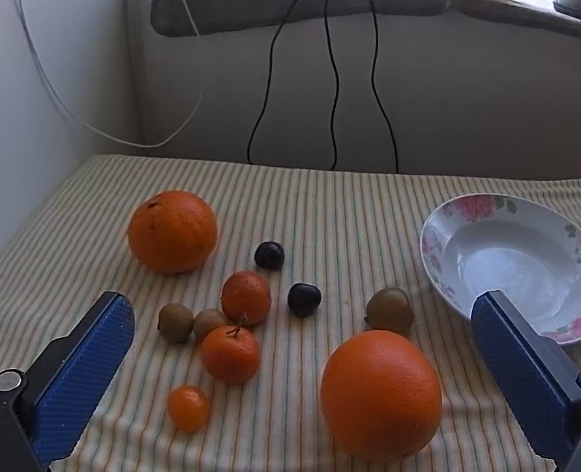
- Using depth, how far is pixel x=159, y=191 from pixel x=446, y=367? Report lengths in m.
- ~0.314m
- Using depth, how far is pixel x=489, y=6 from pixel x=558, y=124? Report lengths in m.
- ~0.234m
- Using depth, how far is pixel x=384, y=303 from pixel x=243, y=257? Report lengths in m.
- ~0.127m
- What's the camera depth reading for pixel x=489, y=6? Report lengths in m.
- ~0.434m
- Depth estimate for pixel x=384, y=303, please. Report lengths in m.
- ~0.263m
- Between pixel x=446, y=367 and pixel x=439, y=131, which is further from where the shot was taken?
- Pixel x=439, y=131
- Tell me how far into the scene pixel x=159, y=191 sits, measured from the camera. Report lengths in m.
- ~0.400m
